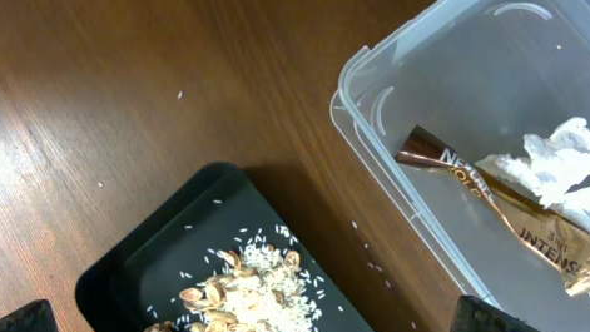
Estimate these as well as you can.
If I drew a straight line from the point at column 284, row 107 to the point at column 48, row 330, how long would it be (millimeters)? approx. 274 millimeters
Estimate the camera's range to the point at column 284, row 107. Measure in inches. approx. 13.5 inches
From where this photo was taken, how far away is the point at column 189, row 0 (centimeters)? approx. 34.9 centimeters
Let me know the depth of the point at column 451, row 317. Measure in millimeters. approx. 332 millimeters
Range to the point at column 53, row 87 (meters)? approx. 0.362 meters
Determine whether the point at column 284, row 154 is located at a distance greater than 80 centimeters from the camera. no
